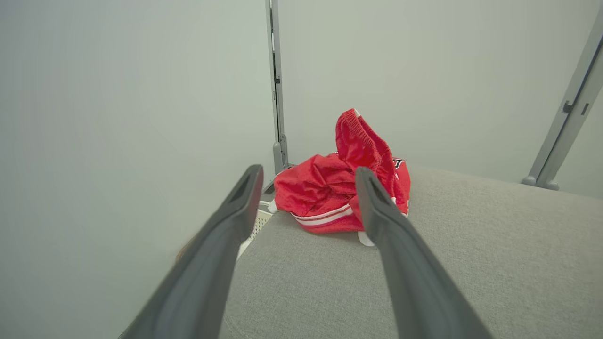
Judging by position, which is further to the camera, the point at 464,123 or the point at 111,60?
the point at 464,123

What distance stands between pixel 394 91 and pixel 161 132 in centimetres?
74.4

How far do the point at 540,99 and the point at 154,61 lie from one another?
104.0 cm

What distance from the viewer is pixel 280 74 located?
97.0cm

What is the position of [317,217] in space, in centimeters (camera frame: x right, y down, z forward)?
(2.7, 8.8, 36.8)

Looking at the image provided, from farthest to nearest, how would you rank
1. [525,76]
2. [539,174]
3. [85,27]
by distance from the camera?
[539,174], [525,76], [85,27]

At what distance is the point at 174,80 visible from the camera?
512mm

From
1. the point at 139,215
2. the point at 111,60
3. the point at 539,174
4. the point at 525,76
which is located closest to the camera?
the point at 111,60

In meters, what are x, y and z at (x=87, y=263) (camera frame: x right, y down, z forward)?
(-0.393, 0.187, 0.406)

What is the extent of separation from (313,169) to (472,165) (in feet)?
2.418

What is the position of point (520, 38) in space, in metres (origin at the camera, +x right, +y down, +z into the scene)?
(0.626, -0.355, 0.621)

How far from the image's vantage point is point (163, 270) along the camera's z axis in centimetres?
57.3

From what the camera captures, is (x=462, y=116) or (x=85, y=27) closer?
(x=85, y=27)

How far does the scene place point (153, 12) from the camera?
439 millimetres

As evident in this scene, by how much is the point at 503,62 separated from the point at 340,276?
2.612ft

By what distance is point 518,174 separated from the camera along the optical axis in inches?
30.27

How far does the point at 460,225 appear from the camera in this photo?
37.1cm

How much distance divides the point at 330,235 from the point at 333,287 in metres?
0.085

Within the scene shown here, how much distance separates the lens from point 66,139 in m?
0.350

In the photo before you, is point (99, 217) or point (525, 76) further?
point (525, 76)

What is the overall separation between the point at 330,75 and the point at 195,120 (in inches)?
21.40

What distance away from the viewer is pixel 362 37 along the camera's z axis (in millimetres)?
791

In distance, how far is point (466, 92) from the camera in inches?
28.89
